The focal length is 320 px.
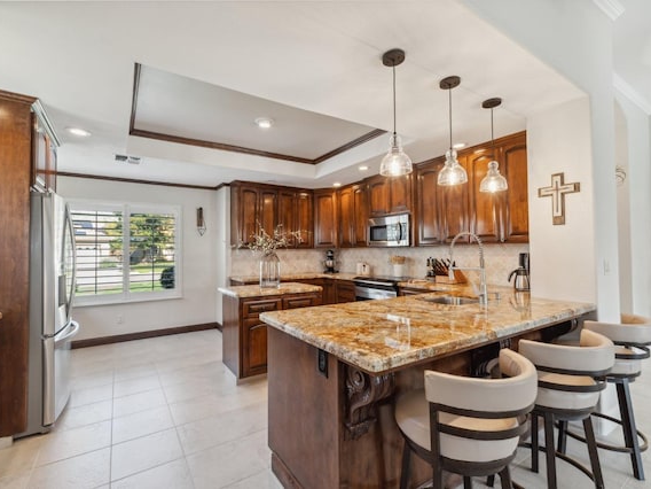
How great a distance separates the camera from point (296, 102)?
2341 mm

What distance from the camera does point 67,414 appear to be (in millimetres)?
2572

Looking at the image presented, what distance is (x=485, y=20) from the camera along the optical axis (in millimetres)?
1552

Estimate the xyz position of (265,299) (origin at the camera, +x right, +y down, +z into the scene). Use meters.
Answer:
(-0.65, 0.58, 3.34)

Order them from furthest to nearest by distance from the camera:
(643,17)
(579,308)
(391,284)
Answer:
(391,284) → (643,17) → (579,308)

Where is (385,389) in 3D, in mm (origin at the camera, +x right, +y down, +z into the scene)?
(278, 679, 1492)

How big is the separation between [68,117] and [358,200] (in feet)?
12.2

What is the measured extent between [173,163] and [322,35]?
2946 mm

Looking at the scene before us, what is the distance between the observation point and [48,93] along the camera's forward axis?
84.8 inches

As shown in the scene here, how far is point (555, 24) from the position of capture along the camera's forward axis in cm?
206

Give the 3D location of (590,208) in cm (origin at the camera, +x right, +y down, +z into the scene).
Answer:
(188, -26, 232)

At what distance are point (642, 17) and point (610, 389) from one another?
2.94m

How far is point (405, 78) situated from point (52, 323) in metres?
3.07

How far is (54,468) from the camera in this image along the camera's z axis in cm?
194

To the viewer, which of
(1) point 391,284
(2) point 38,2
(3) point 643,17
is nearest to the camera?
(2) point 38,2

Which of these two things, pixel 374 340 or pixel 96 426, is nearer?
pixel 374 340

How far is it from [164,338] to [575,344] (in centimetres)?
508

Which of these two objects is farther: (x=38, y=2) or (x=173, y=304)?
(x=173, y=304)

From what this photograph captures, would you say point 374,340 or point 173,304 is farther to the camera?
point 173,304

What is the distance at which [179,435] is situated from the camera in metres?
2.31

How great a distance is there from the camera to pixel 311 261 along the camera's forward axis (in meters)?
5.93

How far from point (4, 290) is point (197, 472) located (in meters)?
1.83

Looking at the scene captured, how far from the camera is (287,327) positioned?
5.42ft
